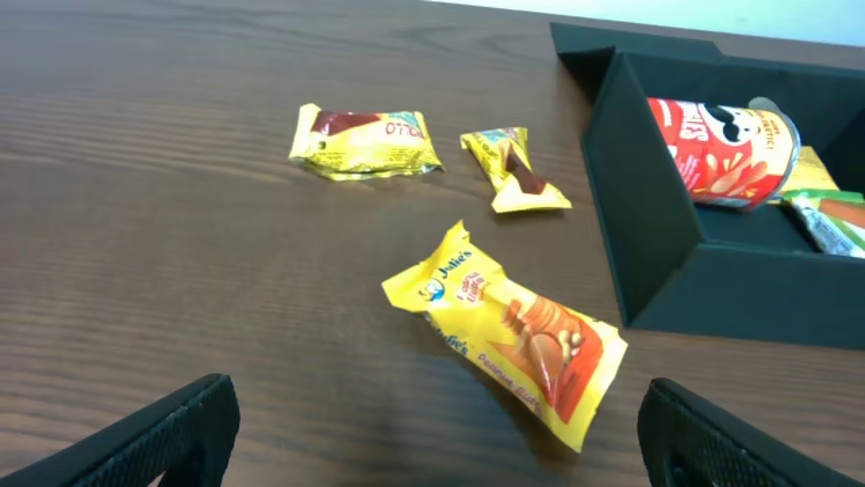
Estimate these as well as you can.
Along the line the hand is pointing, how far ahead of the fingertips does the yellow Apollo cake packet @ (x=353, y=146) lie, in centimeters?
22.7 centimeters
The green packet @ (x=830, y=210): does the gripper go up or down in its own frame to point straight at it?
Down
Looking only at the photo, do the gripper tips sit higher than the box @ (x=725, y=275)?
No
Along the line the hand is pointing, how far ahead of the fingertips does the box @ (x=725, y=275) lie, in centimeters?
11.0 centimeters
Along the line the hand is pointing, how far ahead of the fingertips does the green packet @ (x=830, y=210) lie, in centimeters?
20.4 centimeters
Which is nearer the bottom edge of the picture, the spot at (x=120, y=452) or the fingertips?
The spot at (x=120, y=452)
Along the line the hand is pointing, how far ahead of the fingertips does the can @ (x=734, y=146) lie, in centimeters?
20.0 centimeters
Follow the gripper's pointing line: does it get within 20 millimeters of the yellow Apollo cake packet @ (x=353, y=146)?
No
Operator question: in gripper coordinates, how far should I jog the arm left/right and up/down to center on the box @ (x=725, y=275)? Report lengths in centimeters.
13.9 centimeters to the right, 3.3 centimeters down
